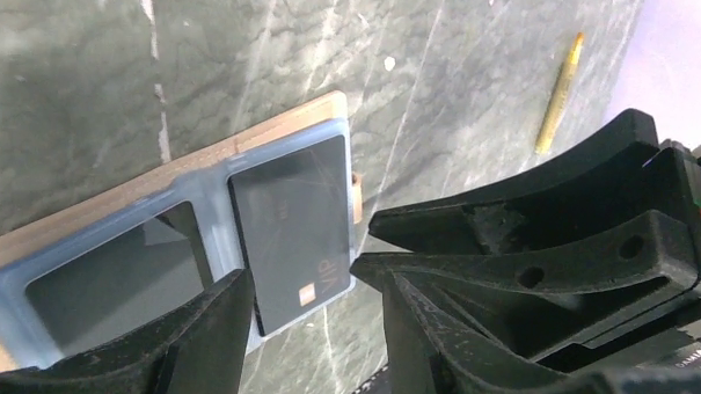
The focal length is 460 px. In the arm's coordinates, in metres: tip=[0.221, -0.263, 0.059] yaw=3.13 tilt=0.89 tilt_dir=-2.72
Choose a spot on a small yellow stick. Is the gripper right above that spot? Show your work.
Small yellow stick: at (553, 115)
Spot straight below the gripper: (251, 234)
Gap right in the image: about 0.338 m
Gap up in the image: about -0.031 m (as if seen from straight overhead; perspective puts the point's pixel above the landing spot)
Image right, in the arm's axes = (cos(yaw), sin(yaw)) = (cos(3.13), sin(3.13)) = (-1.000, 0.012)
Image up, in the arm's axes = (-sin(yaw), cos(yaw)) = (-0.012, -1.000)
Move = gap right * image right + gap up * image up = 0.338 * (-1.000, 0.012) + (-0.031) * (-0.012, -1.000) = (-0.338, 0.035) m
Target = tip + move = (0.221, -0.263) + (-0.338, 0.035) = (-0.117, -0.228) m
Distance to move = sqrt((-0.338)^2 + 0.035^2) = 0.340 m
Lined up (within 0.02 m)? 0.340 >= 0.02, so no
